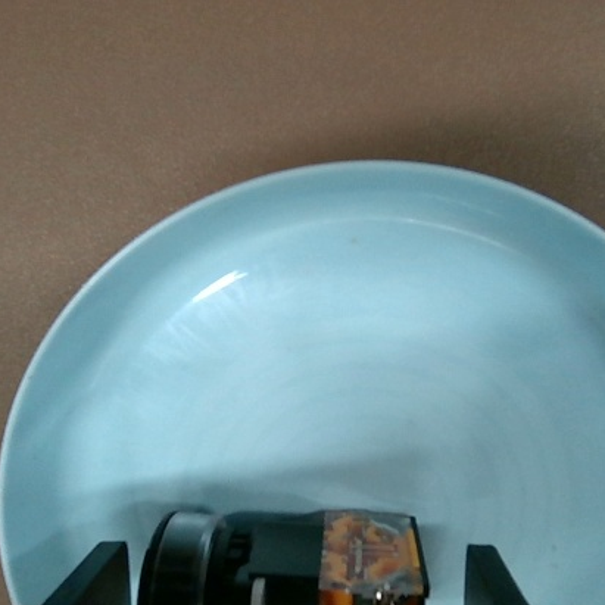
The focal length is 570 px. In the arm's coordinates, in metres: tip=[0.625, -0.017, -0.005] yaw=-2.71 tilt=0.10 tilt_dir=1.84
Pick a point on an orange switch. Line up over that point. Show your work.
Orange switch: pixel (299, 602)
Spot straight below the gripper: (297, 575)
Error right in the image ≈ 0.004 m
Error up in the image ≈ 0.015 m (measured in the arm's xy plane; from this camera angle, the point appears below the landing spot)
Image right, in the arm's axes = (cos(yaw), sin(yaw)) = (cos(-2.71), sin(-2.71)) = (-0.908, -0.418)
Image up, in the arm's axes = (-sin(yaw), cos(yaw)) = (0.418, -0.908)
Move = error right * image right + error up * image up = 0.004 * (-0.908, -0.418) + 0.015 * (0.418, -0.908) = (0.003, -0.015) m
Goal = tip + move = (0.625, -0.017) + (0.003, -0.015) = (0.628, -0.032) m
Distance to move = sqrt(0.003^2 + (-0.015)^2) = 0.015 m
Lined up before the move (within 0.02 m)? 0.015 < 0.02, so yes
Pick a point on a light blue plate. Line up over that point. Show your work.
Light blue plate: pixel (446, 354)
Spot straight below the gripper: (297, 575)
Error right in the image ≈ 0.040 m
Error up in the image ≈ 0.066 m
Image right, in the arm's axes = (cos(yaw), sin(yaw)) = (cos(-2.71), sin(-2.71)) = (-0.908, -0.418)
Image up, in the arm's axes = (-sin(yaw), cos(yaw)) = (0.418, -0.908)
Move = error right * image right + error up * image up = 0.040 * (-0.908, -0.418) + 0.066 * (0.418, -0.908) = (-0.009, -0.077) m
Goal = tip + move = (0.625, -0.017) + (-0.009, -0.077) = (0.616, -0.094) m
Distance to move = sqrt((-0.009)^2 + (-0.077)^2) = 0.078 m
Lined up before the move (within 0.02 m)? 0.078 >= 0.02, so no
